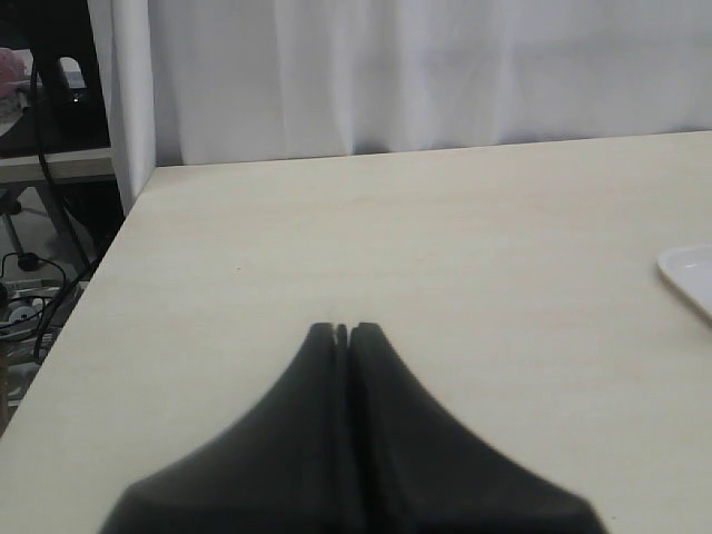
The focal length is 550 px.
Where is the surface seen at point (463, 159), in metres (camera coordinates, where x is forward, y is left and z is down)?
(0.661, -0.132, -0.100)

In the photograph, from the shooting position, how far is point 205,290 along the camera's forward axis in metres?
0.46

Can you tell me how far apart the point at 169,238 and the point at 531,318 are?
0.34 meters

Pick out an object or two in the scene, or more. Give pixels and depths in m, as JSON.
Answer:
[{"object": "pale table", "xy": [335, 245], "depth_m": 0.507}]

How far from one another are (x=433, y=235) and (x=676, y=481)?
277mm

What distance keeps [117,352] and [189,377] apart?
0.07 metres

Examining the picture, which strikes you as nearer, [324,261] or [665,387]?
[665,387]

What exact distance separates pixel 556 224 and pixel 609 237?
4.7 centimetres

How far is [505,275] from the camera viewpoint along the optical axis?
0.45m

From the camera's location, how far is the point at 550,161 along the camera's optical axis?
64.3 centimetres

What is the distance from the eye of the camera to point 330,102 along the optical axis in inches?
25.09

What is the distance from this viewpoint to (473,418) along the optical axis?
1.086ft

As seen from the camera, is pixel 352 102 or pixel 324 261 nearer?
pixel 324 261

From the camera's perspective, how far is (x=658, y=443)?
0.31 meters

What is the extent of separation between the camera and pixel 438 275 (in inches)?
18.03

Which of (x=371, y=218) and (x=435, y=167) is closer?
(x=371, y=218)

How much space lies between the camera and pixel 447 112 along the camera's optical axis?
66.7cm

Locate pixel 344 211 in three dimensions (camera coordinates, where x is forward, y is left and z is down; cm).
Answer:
(56.2, 1.0, -3.1)
